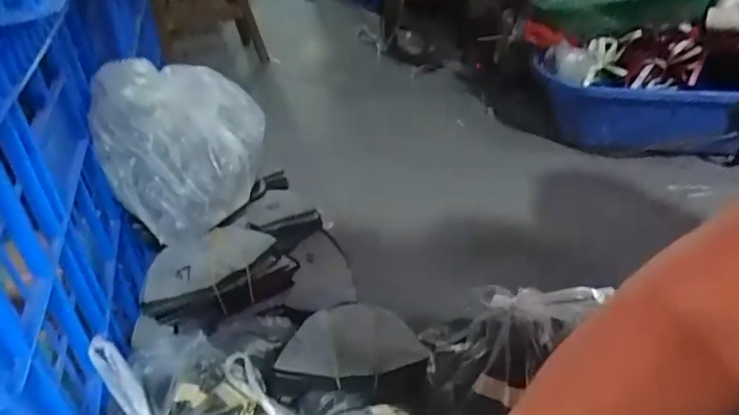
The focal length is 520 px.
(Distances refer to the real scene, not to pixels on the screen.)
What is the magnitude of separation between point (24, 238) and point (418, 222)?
1352 mm

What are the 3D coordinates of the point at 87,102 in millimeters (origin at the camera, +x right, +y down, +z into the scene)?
(-342, -127, 634)

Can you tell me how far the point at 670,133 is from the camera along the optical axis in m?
0.878

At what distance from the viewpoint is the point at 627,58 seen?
0.908 m

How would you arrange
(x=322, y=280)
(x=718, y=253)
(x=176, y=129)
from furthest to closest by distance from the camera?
(x=322, y=280)
(x=176, y=129)
(x=718, y=253)

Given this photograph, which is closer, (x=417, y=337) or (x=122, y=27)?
(x=417, y=337)

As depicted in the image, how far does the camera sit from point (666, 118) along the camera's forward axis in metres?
0.850

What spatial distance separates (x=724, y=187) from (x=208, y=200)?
77.8cm

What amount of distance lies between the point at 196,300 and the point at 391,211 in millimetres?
1158

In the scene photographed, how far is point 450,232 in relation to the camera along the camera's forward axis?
0.819 metres

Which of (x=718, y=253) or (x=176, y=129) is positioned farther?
(x=176, y=129)

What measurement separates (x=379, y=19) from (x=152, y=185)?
1.560 m

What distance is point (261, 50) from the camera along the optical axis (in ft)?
5.226

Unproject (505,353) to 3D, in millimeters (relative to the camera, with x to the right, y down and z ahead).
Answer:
(143, 154, 552)

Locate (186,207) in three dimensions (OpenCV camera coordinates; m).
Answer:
(-0.218, 0.000, 0.621)

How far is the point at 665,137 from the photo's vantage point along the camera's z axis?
0.888 metres

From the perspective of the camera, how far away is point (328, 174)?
1621 mm

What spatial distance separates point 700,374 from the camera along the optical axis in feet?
0.904

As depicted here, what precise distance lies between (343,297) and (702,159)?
67.1 cm

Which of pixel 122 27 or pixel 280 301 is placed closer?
pixel 280 301

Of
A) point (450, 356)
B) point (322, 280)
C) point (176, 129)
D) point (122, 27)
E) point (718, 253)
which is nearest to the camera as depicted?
point (718, 253)

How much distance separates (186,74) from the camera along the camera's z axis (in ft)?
2.280

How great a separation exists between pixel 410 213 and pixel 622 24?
0.922m
